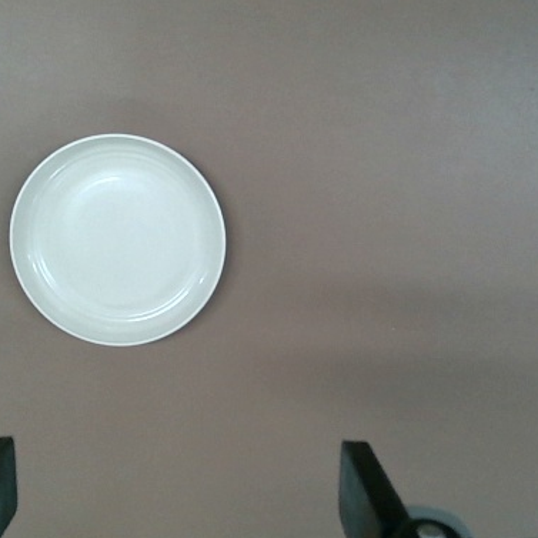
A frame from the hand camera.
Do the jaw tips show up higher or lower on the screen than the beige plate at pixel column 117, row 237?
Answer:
lower
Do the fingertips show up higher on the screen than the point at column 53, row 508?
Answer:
yes
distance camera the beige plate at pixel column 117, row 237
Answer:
52.9 centimetres
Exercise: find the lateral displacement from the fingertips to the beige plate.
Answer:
8.3 centimetres left
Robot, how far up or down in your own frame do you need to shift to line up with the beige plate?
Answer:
3.1 centimetres up
